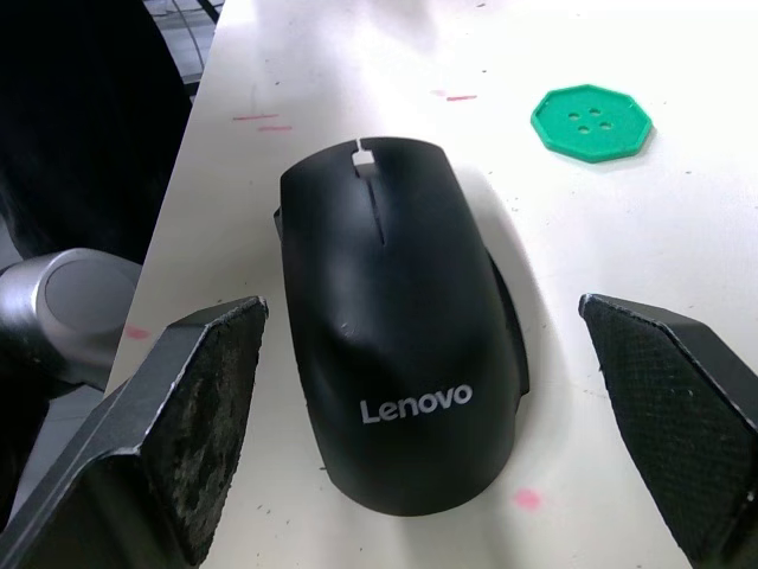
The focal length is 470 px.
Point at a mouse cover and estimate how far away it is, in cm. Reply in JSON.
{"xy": [397, 308], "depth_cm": 11.7}
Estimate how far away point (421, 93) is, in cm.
22.4
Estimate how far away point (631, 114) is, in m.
0.196
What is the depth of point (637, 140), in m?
0.185
